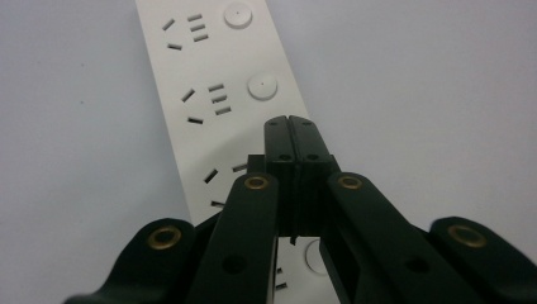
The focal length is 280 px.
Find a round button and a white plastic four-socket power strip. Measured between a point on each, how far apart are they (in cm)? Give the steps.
Round button: at (237, 14), depth ~ 14.9 cm
White plastic four-socket power strip: at (226, 84), depth ~ 14.1 cm
Difference in the image plane ~ 4.0 cm
Depth difference = 14.9 - 14.1 = 0.8 cm
Total distance = sqrt(difference in the image plane**2 + depth difference**2) = sqrt(4.0**2 + 0.8**2) = 4.1 cm
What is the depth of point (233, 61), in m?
0.144
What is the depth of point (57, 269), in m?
0.150
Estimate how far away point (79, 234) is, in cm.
15.4
